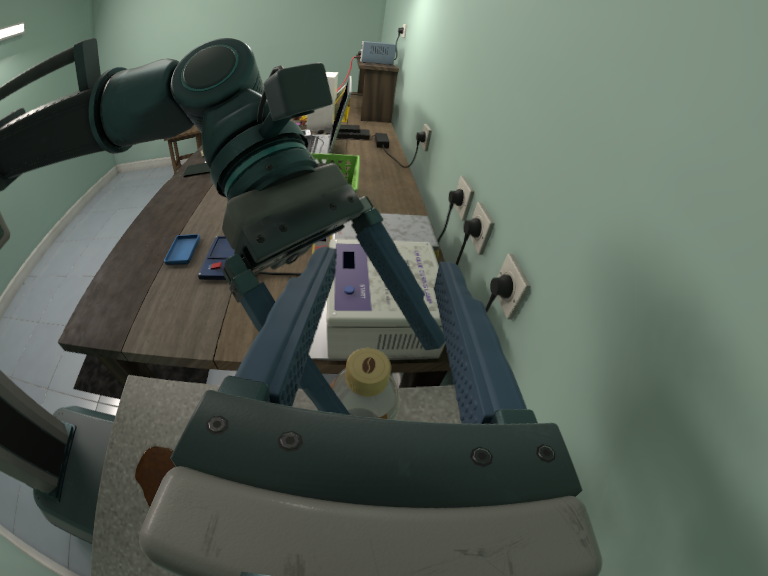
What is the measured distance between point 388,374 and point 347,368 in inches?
1.11

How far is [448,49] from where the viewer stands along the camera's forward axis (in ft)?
2.108

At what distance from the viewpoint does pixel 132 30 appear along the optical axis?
4.886 ft

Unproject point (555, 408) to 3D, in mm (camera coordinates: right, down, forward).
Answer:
(200, 141, 319)

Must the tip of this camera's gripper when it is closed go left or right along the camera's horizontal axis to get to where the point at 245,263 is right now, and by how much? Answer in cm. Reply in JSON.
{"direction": "left", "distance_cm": 8.3}

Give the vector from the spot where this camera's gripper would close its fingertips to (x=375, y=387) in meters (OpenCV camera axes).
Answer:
(-0.007, 0.077, 0.040)

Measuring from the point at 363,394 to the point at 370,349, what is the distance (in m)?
0.032

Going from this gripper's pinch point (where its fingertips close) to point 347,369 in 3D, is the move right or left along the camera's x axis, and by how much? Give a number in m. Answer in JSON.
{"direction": "left", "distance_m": 0.026}

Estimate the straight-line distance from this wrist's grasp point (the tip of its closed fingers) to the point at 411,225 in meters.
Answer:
0.465

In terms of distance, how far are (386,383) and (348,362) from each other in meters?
0.031

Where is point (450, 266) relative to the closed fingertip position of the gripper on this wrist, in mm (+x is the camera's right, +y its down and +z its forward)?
(32, -1, -9)

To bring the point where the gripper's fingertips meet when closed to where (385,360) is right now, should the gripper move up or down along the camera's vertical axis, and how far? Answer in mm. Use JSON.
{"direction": "down", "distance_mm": 61}

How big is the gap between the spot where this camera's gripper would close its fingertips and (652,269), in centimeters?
22.1

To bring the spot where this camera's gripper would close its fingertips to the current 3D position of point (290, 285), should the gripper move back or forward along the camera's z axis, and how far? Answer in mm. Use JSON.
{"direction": "back", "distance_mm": 45}

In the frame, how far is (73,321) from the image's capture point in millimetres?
414

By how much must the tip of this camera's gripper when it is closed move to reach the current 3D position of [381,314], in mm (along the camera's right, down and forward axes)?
(-5, 44, 240)

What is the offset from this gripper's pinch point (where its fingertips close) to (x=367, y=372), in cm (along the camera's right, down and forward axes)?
(-1.2, 6.7, 4.3)

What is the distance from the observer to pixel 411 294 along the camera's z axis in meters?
0.222

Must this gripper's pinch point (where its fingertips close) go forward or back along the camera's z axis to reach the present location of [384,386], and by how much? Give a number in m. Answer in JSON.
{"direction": "forward", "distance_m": 0.051}

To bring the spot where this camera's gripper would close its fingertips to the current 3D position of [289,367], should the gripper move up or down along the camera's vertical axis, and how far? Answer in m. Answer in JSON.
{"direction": "down", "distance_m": 0.032}
